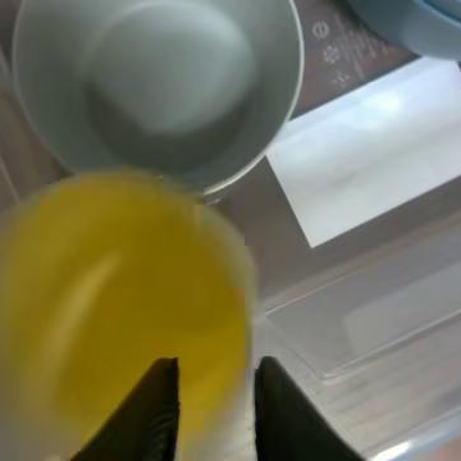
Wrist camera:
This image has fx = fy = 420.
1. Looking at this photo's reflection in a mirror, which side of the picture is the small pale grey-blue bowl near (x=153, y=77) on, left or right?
Right
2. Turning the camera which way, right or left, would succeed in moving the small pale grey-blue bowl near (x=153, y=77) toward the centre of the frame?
Left
